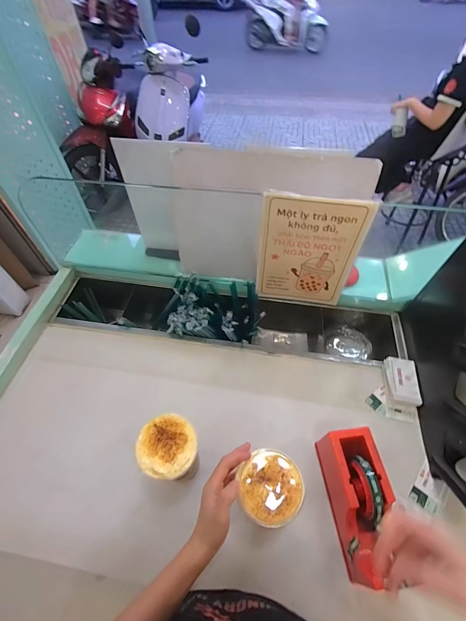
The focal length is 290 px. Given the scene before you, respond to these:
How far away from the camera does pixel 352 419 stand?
60.3 centimetres

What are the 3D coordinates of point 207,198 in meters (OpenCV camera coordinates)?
(-0.058, -0.252, 0.661)

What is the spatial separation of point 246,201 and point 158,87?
1.98 meters

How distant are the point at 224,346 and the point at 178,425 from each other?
11.21 inches

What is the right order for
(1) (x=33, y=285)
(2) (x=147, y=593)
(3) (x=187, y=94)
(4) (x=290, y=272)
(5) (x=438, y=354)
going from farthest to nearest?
1. (3) (x=187, y=94)
2. (1) (x=33, y=285)
3. (4) (x=290, y=272)
4. (5) (x=438, y=354)
5. (2) (x=147, y=593)

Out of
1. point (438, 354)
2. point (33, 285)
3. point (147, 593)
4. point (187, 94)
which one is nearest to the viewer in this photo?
point (147, 593)

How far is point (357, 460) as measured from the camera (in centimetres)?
47.9

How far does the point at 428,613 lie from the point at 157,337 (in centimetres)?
68.7

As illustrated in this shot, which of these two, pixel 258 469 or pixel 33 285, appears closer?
pixel 258 469

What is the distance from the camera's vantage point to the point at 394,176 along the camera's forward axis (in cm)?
203.9

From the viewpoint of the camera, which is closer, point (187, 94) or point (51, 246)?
point (51, 246)

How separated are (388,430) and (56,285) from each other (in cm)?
86.2

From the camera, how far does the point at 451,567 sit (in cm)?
26.7

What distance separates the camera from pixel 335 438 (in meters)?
0.49

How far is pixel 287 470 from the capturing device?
0.41m

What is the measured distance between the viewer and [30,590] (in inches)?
43.41

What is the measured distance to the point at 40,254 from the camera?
1985mm

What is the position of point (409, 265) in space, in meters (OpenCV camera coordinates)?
(0.455, -0.116, 0.758)

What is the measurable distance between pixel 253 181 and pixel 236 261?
20.9cm

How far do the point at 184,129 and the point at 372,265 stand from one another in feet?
6.78

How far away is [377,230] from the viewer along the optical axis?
254.6cm

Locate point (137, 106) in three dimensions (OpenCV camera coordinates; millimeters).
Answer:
(-708, -1511, 2185)

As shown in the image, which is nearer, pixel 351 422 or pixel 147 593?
pixel 147 593
